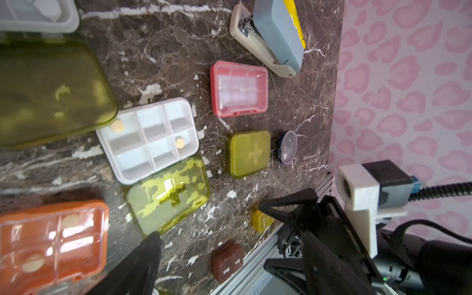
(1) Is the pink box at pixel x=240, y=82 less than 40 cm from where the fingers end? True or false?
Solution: True
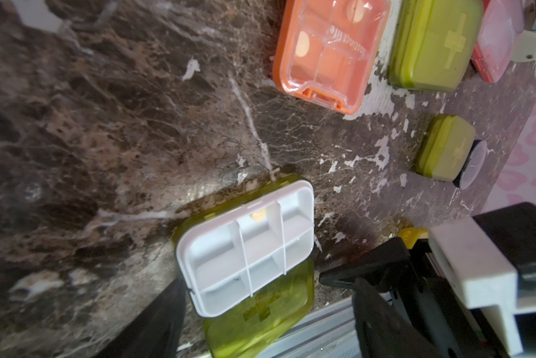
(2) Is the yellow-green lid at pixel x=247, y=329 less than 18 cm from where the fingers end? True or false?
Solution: True
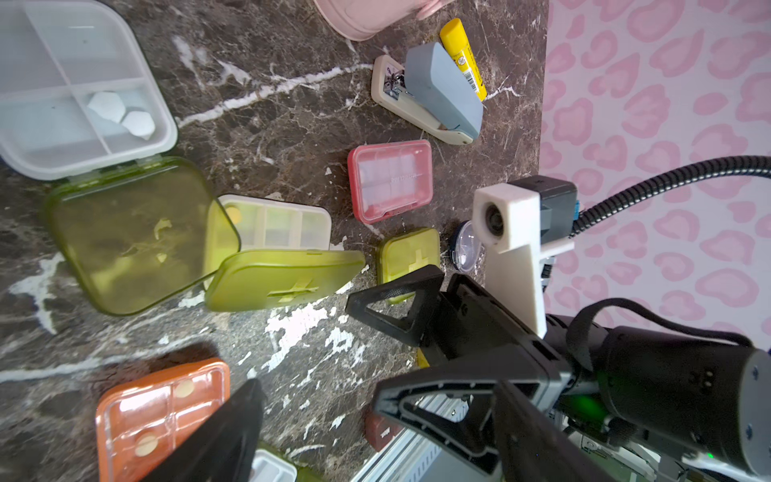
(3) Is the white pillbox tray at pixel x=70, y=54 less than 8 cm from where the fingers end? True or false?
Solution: False
